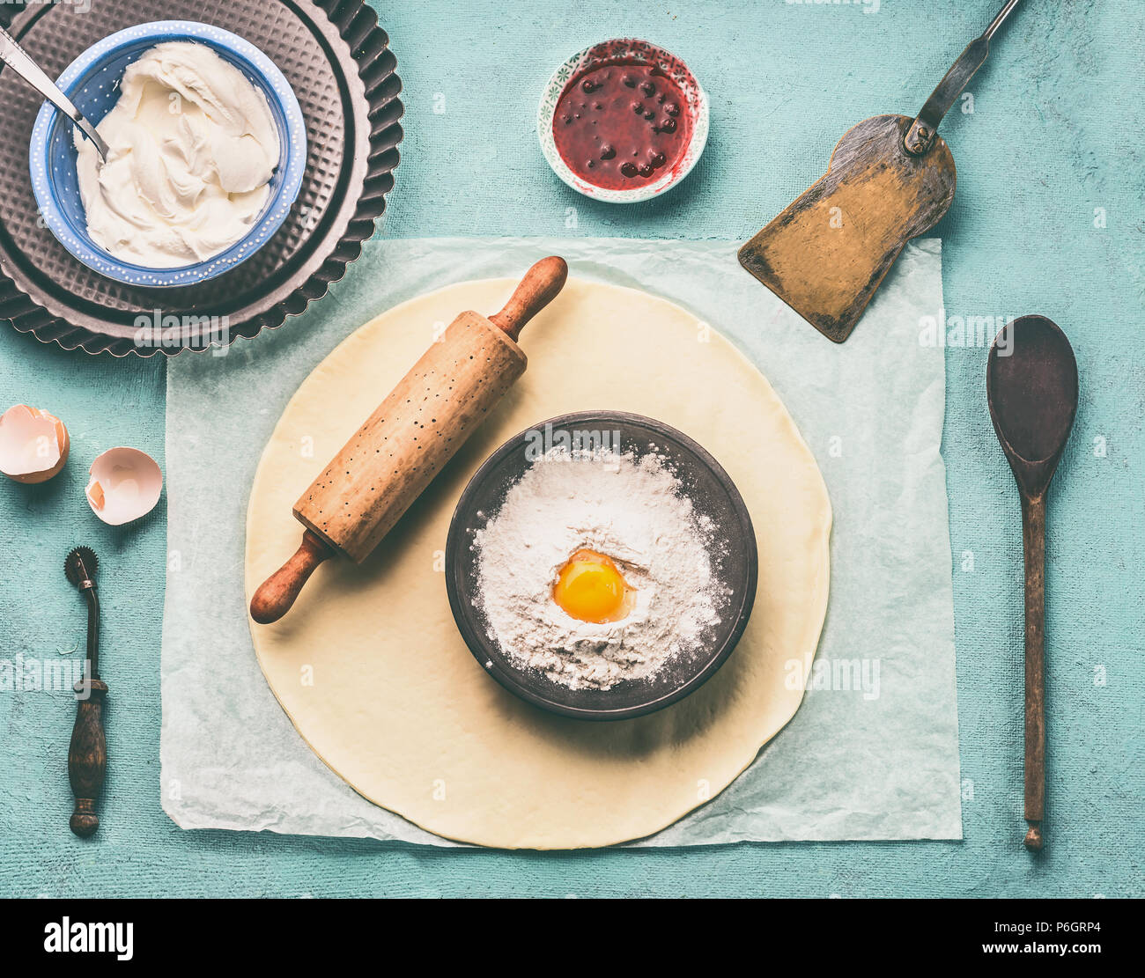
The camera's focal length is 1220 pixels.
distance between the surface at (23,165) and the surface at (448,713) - 14.9 in
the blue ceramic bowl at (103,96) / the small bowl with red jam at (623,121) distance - 11.2 in
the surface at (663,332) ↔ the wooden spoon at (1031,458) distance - 8.6 in
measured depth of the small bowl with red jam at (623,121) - 27.4 in
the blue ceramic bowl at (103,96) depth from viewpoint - 25.9 in
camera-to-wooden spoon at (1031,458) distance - 27.1 in
